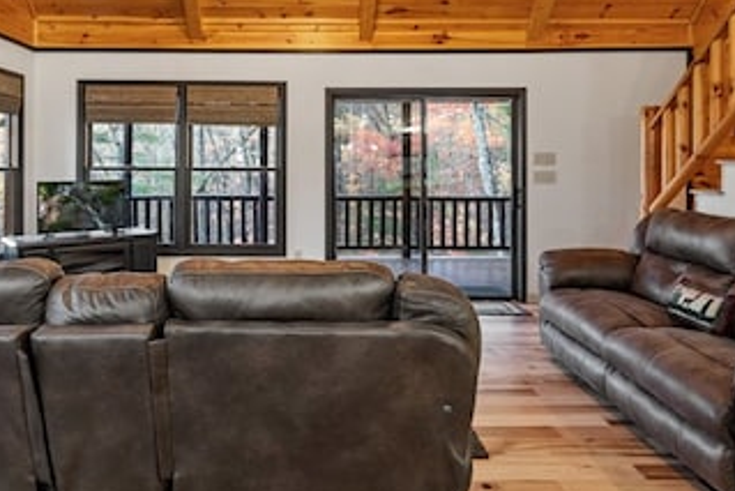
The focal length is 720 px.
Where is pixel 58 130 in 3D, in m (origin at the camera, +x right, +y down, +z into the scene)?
(-2.92, -1.09, 6.53)

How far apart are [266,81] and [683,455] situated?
188 inches

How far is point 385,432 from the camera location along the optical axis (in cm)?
213

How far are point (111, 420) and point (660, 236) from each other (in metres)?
3.75

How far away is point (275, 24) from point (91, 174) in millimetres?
2268

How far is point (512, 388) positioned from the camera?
14.5 ft

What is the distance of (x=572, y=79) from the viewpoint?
22.3ft

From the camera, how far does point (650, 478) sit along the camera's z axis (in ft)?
10.8

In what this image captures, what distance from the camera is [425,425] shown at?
213 centimetres

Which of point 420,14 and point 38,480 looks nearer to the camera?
point 38,480

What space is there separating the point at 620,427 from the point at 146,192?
15.4 feet

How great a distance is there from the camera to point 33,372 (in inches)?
78.0

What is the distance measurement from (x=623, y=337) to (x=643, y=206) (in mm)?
2577

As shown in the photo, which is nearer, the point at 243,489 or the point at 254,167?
the point at 243,489

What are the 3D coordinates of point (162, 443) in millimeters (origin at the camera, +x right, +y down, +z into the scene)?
(-587, 552, 2100)

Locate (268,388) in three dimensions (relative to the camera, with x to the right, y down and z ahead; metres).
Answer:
(-0.28, 0.39, 2.07)

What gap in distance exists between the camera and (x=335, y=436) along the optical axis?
2.13 m

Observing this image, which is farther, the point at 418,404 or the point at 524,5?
the point at 524,5

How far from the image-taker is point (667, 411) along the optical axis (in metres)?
3.30

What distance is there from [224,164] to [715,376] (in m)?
4.83

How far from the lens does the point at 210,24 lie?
21.2ft
